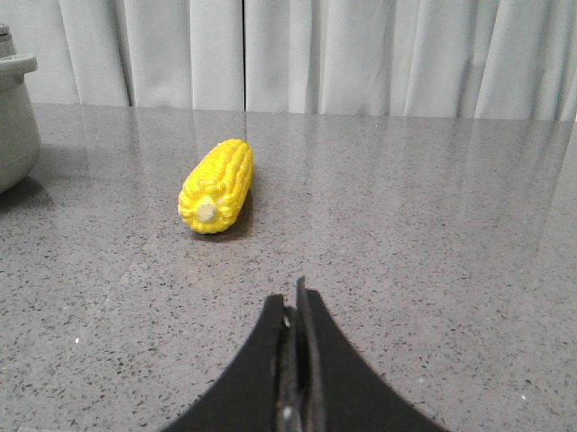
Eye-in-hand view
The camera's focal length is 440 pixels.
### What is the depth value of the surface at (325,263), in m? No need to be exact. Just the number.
0.31

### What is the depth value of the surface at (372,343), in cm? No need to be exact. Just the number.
24

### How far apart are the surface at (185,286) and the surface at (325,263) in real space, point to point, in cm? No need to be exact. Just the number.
10

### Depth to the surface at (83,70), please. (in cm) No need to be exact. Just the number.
74

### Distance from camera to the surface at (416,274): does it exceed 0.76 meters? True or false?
false

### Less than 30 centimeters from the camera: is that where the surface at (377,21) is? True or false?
false

